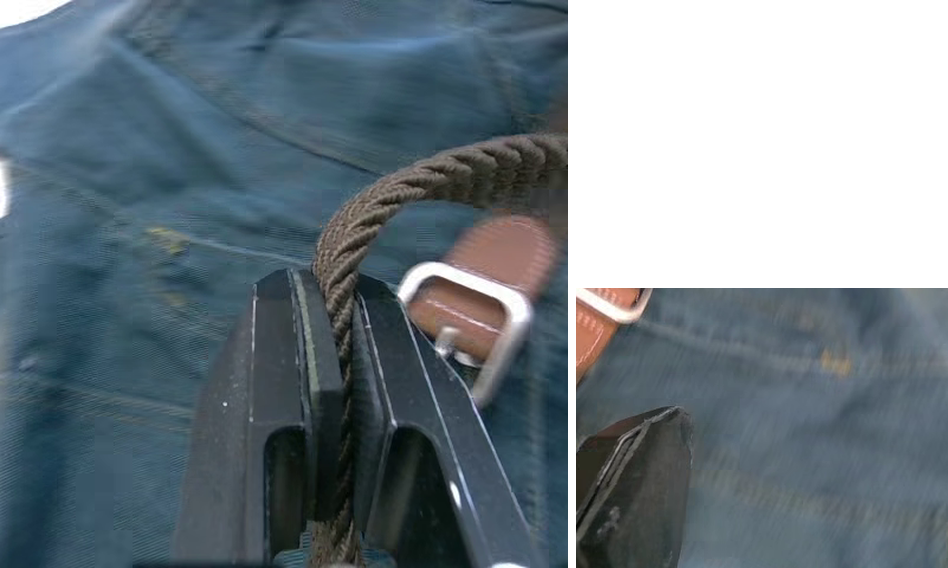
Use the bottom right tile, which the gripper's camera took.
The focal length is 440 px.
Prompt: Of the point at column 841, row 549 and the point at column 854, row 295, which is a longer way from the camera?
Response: the point at column 854, row 295

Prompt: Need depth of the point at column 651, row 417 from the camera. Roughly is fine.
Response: ~3 inches

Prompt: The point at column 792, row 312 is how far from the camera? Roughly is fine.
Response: ~10 inches

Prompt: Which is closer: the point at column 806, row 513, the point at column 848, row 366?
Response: the point at column 806, row 513

